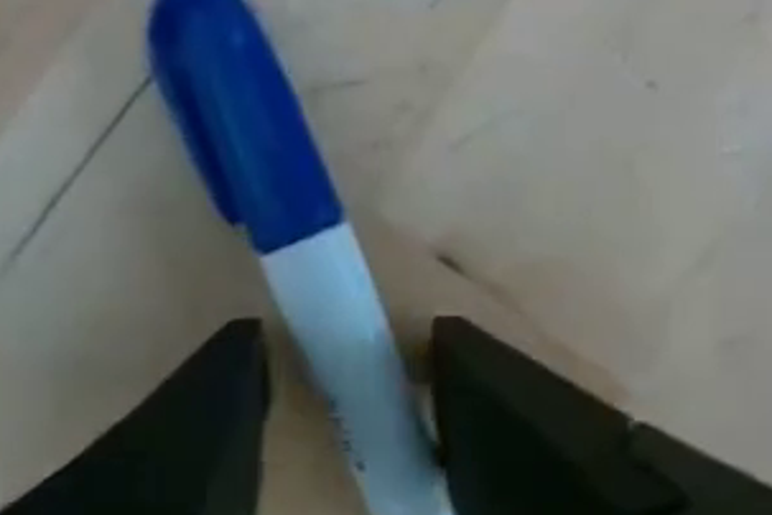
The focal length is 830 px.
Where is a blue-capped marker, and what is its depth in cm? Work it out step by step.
Position in the image: (222, 82)
Opposite edges: (279, 307), (366, 266)
Span in the image = sqrt((366 - 279)^2 + (307 - 266)^2) = 96 px
Actual span ≈ 1.1 cm
Distance from the camera = focal length * actual span / span in the image = 830 * 1.1 / 96 = 9.5 cm
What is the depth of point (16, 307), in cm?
9.9
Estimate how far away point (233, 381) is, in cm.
8.5
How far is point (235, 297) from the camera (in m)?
0.102
